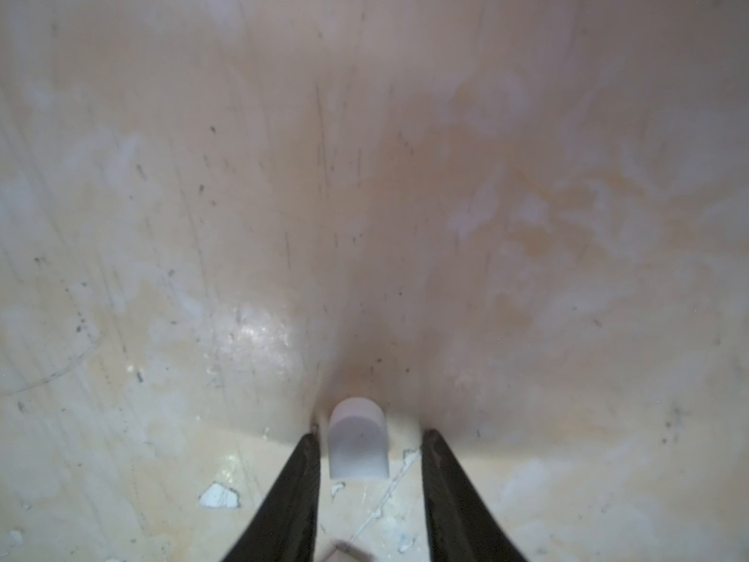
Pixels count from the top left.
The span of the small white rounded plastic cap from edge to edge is 1.7 cm.
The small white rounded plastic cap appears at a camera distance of 8.7 cm.
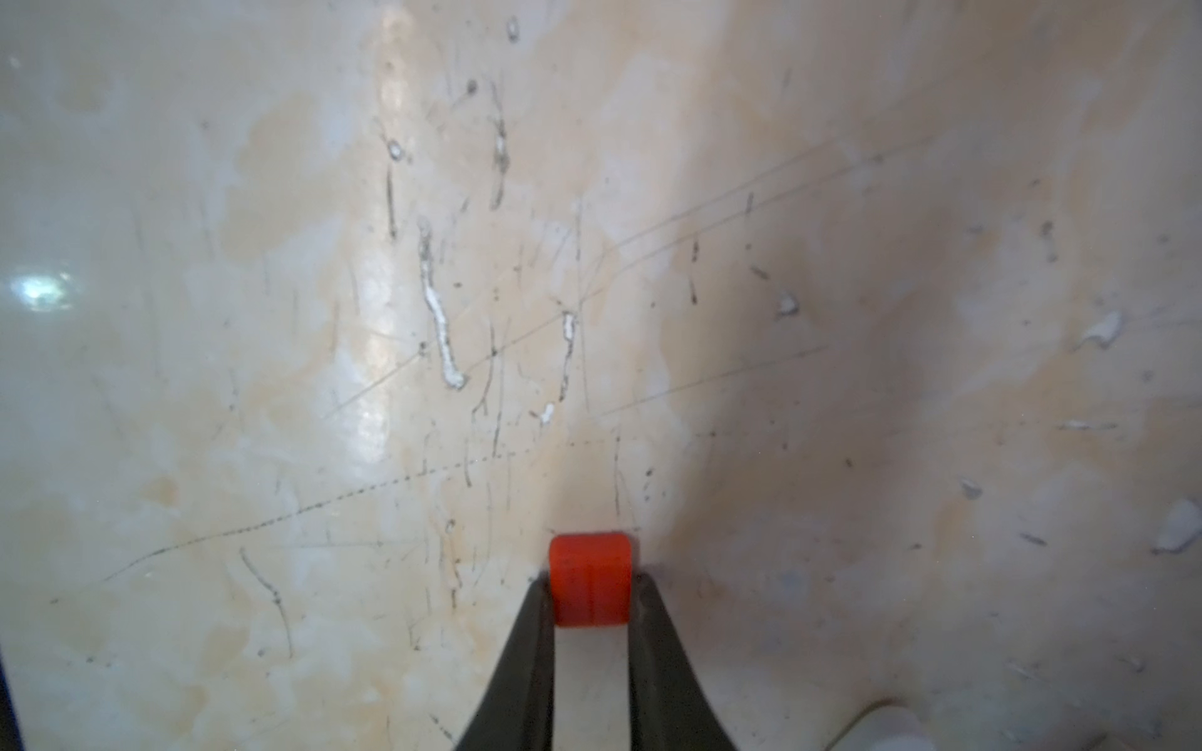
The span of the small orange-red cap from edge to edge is 1.7 cm.
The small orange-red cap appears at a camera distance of 8.9 cm.
